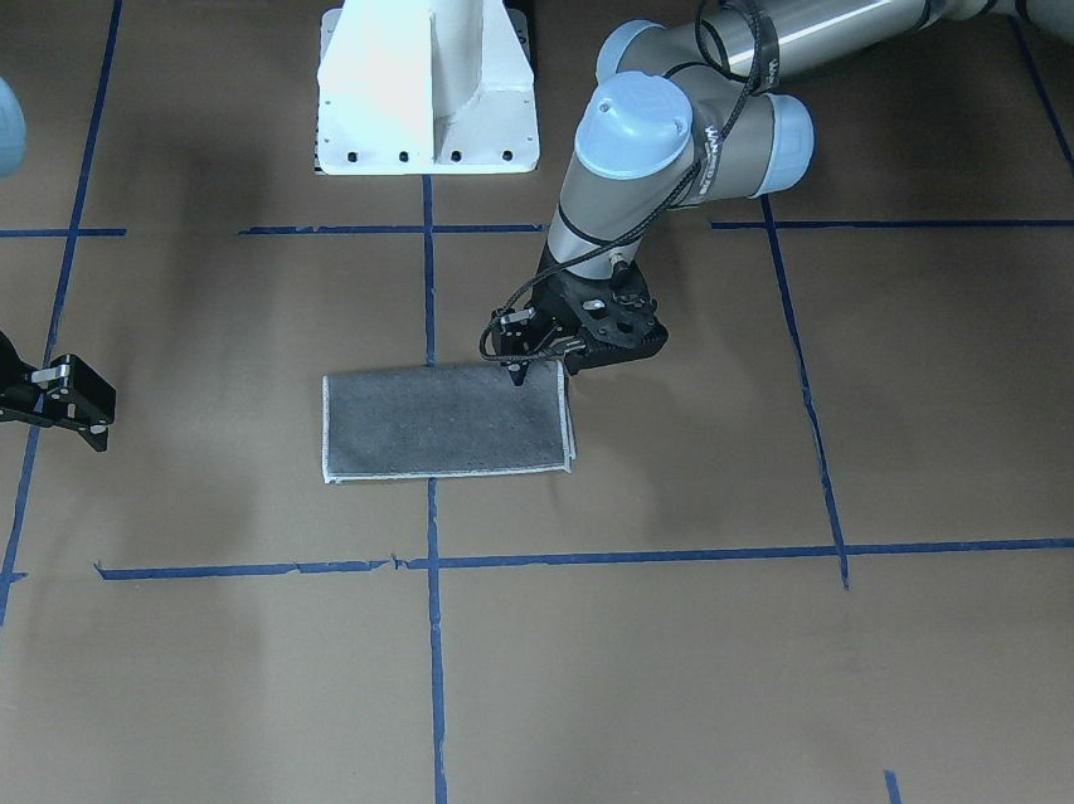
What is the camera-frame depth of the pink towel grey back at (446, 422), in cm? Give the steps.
Opposite edges: (323, 427), (568, 416)
Real size ≈ 25.0 cm
Size in pixels = √((568 - 323)² + (427 - 416)²) = 245 px
Focal length ≈ 870 px
Depth = focal length · real size / size in pixels = 870 · 25.0 / 245 = 88.8 cm
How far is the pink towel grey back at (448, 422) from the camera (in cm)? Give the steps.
Opposite edges: (445, 368), (450, 476)
Real size ≈ 11.6 cm
Size in pixels = √((450 - 445)² + (476 - 368)²) = 108 px
Depth = focal length · real size / size in pixels = 870 · 11.6 / 108 = 93.4 cm
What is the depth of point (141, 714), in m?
0.769
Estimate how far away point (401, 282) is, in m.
0.962
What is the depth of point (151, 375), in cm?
90.2
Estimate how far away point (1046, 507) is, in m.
0.886
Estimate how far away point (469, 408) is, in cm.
89.4
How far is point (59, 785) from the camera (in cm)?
74.2
